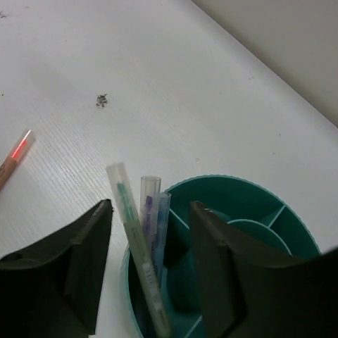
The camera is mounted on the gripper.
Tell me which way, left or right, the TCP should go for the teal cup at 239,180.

The answer is right.

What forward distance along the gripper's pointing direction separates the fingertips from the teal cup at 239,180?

About 5.7 centimetres, forward only.

